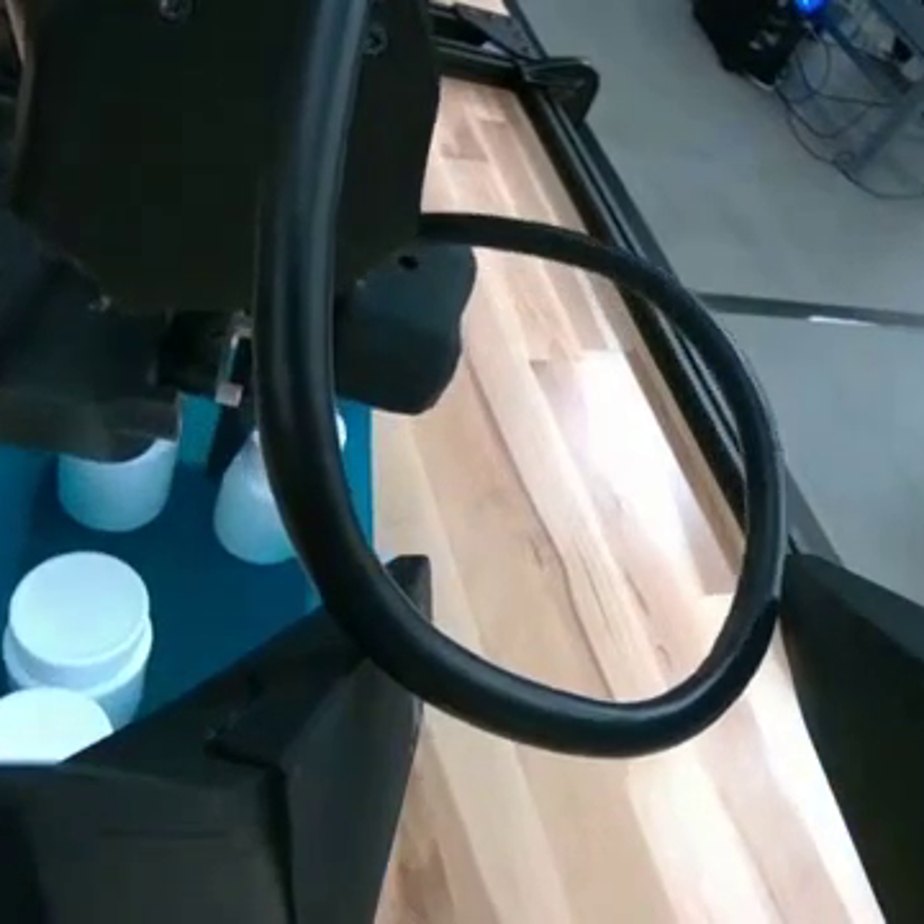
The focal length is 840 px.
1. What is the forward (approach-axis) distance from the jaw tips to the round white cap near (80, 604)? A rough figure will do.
Along the tool axis, the round white cap near (80, 604) sits beyond the tool tip by 11 cm.
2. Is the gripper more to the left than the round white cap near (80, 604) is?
No
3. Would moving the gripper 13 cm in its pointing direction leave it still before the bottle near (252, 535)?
Yes
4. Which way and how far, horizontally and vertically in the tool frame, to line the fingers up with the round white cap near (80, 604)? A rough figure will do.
In the end effector's frame, pointing the fingers straight at the round white cap near (80, 604) calls for a shift of 14 cm to the left and 7 cm down.
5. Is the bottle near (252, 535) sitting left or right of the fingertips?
The lateral correction needed for the bottle near (252, 535) is to the left.
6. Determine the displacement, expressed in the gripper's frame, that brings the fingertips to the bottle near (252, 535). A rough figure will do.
The hand-frame displacement from the fingertips to the bottle near (252, 535) is 12 cm to the left, 9 cm down and 20 cm forward.
